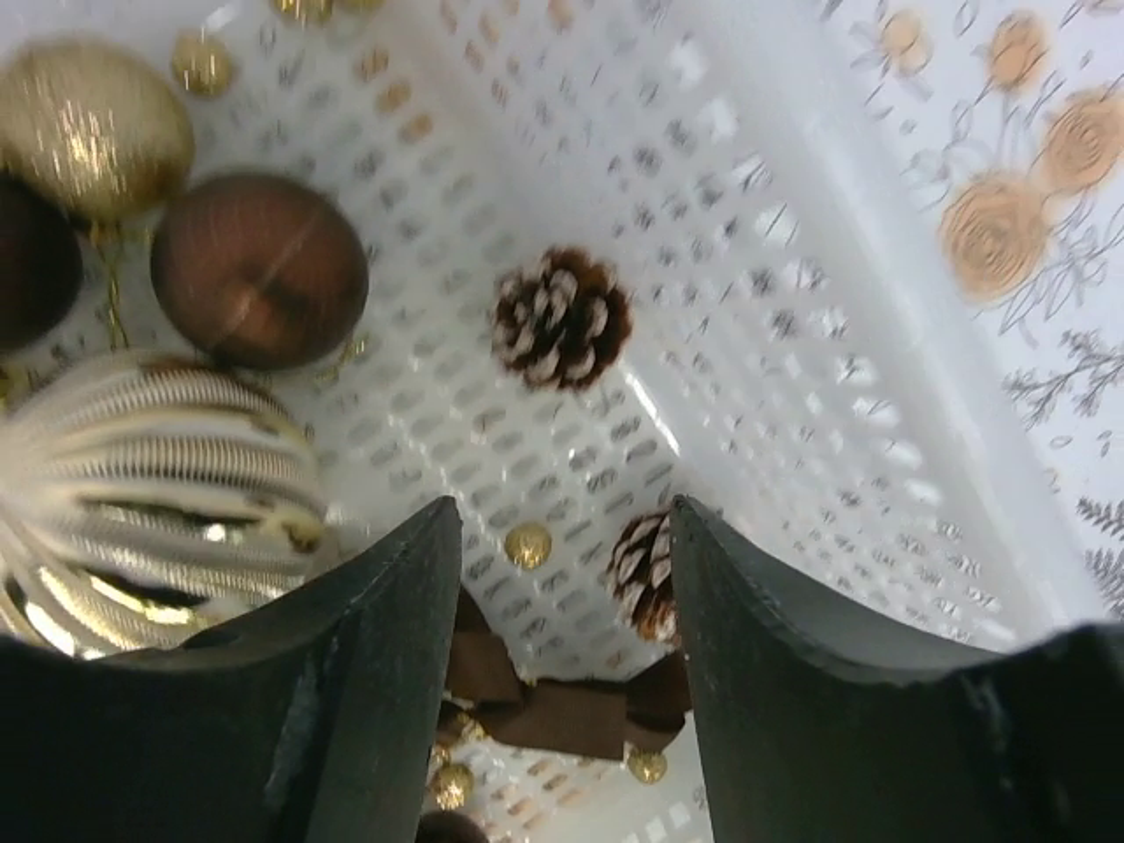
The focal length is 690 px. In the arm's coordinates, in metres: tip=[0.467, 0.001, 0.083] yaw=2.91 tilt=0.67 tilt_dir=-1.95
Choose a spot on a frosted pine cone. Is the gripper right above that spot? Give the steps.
Frosted pine cone: pixel (564, 324)
Going straight down, the gripper lands at: (538, 447)
Offset right in the image: about 0.004 m
Offset up in the image: about 0.040 m
Image right, in the arm's axes = (cos(yaw), sin(yaw)) = (cos(2.91), sin(2.91)) = (-0.973, 0.230)
Image up, in the arm's axes = (-sin(yaw), cos(yaw)) = (-0.230, -0.973)
Move = offset right * image right + offset up * image up = 0.004 * (-0.973, 0.230) + 0.040 * (-0.230, -0.973) = (-0.013, -0.038) m
New position = tip + move = (0.467, 0.001) + (-0.013, -0.038) = (0.454, -0.037) m
Distance to move = sqrt((-0.013)^2 + (-0.038)^2) = 0.040 m
Lined up (within 0.02 m)? 0.040 >= 0.02, so no
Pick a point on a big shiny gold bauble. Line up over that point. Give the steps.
Big shiny gold bauble: pixel (95, 130)
Going straight down, the gripper lands at: (538, 447)
Offset right in the image: about -0.096 m
Offset up in the image: about 0.082 m
Image right, in the arm's axes = (cos(yaw), sin(yaw)) = (cos(2.91), sin(2.91)) = (-0.973, 0.230)
Image up, in the arm's axes = (-sin(yaw), cos(yaw)) = (-0.230, -0.973)
Move = offset right * image right + offset up * image up = -0.096 * (-0.973, 0.230) + 0.082 * (-0.230, -0.973) = (0.075, -0.102) m
New position = tip + move = (0.467, 0.001) + (0.075, -0.102) = (0.542, -0.101) m
Distance to move = sqrt(0.075^2 + (-0.102)^2) = 0.127 m
Lined up before the move (within 0.02 m)? 0.127 >= 0.02, so no
